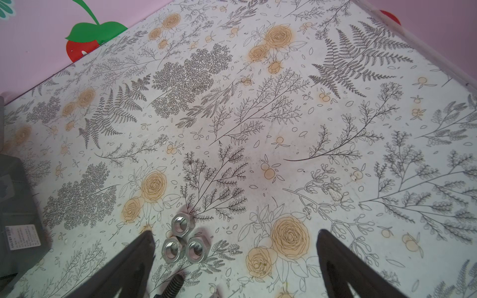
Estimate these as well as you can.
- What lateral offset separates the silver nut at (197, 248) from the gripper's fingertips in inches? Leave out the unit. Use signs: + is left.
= +1.7
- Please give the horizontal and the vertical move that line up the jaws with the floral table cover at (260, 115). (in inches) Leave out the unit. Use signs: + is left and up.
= (-1.3, +0.8)
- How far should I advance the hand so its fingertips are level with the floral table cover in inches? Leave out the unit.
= 6.4
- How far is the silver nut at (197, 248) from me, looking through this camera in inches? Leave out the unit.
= 7.5
